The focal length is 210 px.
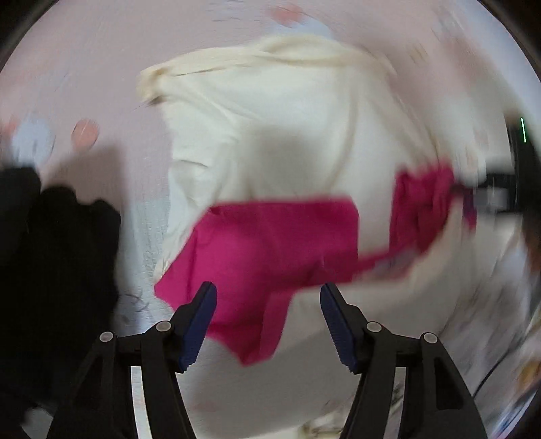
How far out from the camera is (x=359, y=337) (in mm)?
69

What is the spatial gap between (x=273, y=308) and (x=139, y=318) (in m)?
0.183

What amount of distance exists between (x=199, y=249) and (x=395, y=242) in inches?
9.93

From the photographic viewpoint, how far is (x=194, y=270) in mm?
228

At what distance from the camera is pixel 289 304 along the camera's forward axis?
0.736 feet

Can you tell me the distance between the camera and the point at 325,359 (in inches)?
8.41

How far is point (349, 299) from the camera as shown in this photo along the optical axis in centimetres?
23.1

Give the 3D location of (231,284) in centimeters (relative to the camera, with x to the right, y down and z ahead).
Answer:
(-4.3, 6.5, 22.4)

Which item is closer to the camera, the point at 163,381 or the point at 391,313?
the point at 163,381

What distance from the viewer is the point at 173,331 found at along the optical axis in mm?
72

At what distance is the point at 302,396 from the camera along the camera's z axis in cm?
20.1

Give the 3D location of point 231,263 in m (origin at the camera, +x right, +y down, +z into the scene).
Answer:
(-0.042, 0.041, 0.225)

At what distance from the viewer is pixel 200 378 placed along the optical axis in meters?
0.205

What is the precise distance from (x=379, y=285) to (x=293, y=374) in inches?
6.20

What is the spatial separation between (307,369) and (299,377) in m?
0.016

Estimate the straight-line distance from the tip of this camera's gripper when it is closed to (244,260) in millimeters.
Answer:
100

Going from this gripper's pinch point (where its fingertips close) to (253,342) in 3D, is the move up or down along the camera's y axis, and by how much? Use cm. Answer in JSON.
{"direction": "down", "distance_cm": 10.1}

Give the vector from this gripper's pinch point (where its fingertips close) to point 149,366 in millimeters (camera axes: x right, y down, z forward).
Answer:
(-40, 13, -81)

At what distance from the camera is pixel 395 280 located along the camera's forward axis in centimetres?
23.6

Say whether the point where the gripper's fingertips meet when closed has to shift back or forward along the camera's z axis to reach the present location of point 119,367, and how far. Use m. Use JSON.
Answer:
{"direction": "back", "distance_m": 0.081}

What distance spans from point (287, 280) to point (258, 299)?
0.132ft

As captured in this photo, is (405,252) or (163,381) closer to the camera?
(163,381)

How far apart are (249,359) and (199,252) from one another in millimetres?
143

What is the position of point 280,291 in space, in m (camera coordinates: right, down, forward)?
(0.013, 0.074, 0.229)

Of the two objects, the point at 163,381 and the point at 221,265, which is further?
the point at 221,265
